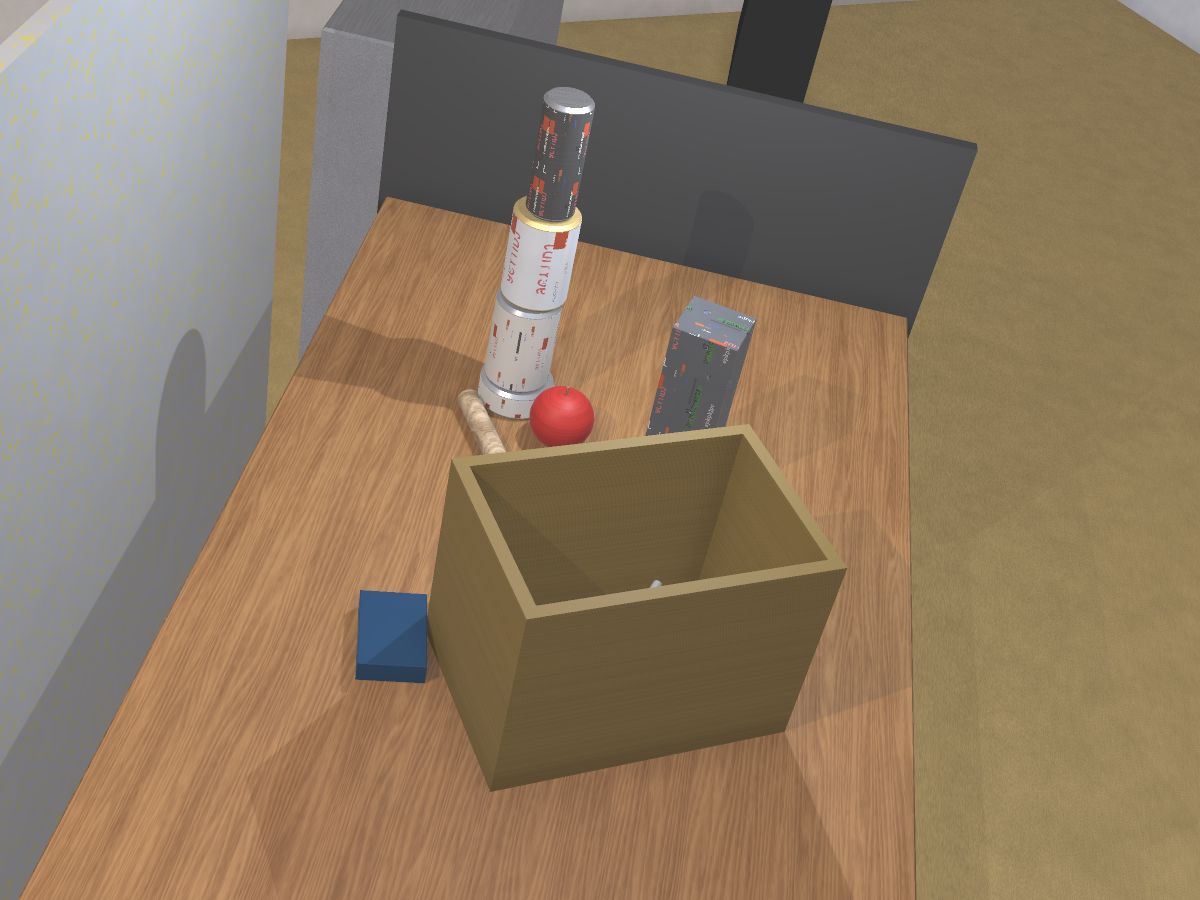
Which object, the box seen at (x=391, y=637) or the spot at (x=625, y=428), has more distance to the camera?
The spot at (x=625, y=428)
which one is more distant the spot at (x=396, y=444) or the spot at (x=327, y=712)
The spot at (x=396, y=444)
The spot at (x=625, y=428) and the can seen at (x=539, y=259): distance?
0.8 feet
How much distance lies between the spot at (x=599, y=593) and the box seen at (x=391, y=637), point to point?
0.7 feet
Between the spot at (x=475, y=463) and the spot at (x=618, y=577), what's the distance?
0.8 feet
